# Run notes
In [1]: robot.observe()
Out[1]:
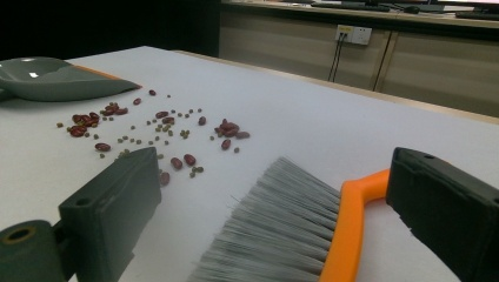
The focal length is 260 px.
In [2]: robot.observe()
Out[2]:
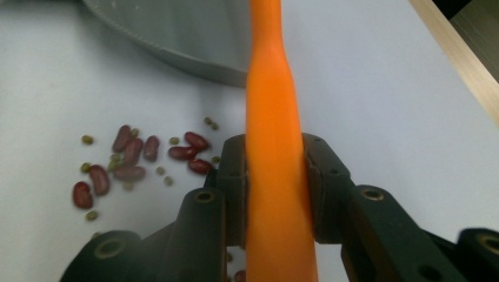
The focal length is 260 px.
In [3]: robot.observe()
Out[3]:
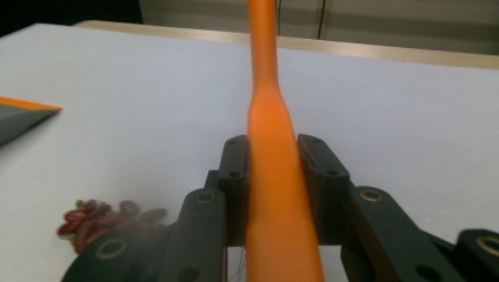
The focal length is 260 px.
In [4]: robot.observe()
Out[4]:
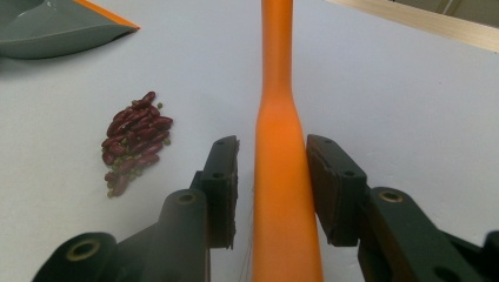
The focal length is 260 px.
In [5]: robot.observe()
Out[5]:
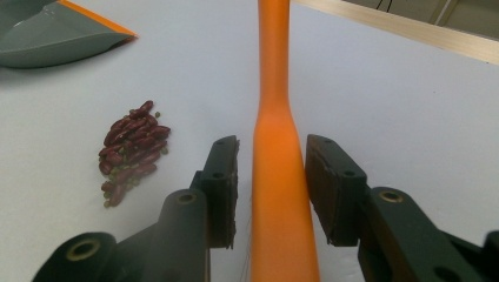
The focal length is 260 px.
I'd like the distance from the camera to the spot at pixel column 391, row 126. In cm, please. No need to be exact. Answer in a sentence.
The depth of the spot at pixel column 391, row 126 is 21 centimetres.
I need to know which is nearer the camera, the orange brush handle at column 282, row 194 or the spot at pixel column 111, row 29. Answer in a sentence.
Comparing the orange brush handle at column 282, row 194 and the spot at pixel column 111, row 29, the smaller distance from the camera belongs to the orange brush handle at column 282, row 194.
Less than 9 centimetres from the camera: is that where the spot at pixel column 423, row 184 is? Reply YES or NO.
NO.
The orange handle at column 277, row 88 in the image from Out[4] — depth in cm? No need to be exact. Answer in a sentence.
The distance from the camera to the orange handle at column 277, row 88 in the image from Out[4] is 11 centimetres.
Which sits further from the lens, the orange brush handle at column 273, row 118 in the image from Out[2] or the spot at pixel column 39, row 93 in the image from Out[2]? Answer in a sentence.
Of the spot at pixel column 39, row 93 in the image from Out[2] and the orange brush handle at column 273, row 118 in the image from Out[2], the one sitting further away is the spot at pixel column 39, row 93 in the image from Out[2].
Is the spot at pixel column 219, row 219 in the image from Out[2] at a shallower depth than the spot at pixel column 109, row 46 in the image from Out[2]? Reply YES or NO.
YES.
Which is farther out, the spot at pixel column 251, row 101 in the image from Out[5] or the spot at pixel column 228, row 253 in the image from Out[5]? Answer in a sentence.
Between the spot at pixel column 251, row 101 in the image from Out[5] and the spot at pixel column 228, row 253 in the image from Out[5], the more distant from the lens is the spot at pixel column 251, row 101 in the image from Out[5].
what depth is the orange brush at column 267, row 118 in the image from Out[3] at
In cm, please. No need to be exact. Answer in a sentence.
The orange brush at column 267, row 118 in the image from Out[3] is at a depth of 10 centimetres.
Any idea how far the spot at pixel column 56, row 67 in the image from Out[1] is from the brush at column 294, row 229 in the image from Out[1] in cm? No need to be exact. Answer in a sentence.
The actual distance between the spot at pixel column 56, row 67 in the image from Out[1] and the brush at column 294, row 229 in the image from Out[1] is close to 49 centimetres.
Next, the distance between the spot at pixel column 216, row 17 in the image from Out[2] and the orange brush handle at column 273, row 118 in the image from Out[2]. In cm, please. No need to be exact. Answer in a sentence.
The straight-line distance between the spot at pixel column 216, row 17 in the image from Out[2] and the orange brush handle at column 273, row 118 in the image from Out[2] is 17 centimetres.
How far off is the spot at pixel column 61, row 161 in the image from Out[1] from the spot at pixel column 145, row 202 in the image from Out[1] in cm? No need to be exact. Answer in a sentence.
In the real scene, the spot at pixel column 145, row 202 in the image from Out[1] and the spot at pixel column 61, row 161 in the image from Out[1] are separated by 20 centimetres, point to point.
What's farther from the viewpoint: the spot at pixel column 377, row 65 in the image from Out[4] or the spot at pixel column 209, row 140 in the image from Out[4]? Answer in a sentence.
Seen from the camera, of the spot at pixel column 377, row 65 in the image from Out[4] and the spot at pixel column 209, row 140 in the image from Out[4] the further one is the spot at pixel column 377, row 65 in the image from Out[4].
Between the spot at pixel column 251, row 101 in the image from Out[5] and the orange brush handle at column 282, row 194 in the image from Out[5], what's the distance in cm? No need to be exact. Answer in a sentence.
distance from the spot at pixel column 251, row 101 in the image from Out[5] to the orange brush handle at column 282, row 194 in the image from Out[5] is roughly 16 centimetres
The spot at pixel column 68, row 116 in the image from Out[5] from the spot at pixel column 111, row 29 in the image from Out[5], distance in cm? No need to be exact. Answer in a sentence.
distance from the spot at pixel column 68, row 116 in the image from Out[5] to the spot at pixel column 111, row 29 in the image from Out[5] is roughly 15 centimetres
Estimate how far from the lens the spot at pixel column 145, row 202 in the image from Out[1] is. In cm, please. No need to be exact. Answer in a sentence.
The distance between the lens and the spot at pixel column 145, row 202 in the image from Out[1] is 8 centimetres.
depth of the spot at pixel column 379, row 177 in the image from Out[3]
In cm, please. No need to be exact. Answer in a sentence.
The camera depth at the spot at pixel column 379, row 177 in the image from Out[3] is 18 centimetres.
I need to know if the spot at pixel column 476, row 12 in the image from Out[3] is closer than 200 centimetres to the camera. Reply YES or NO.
YES.
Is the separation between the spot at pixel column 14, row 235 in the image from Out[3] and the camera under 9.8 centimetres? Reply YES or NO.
NO.
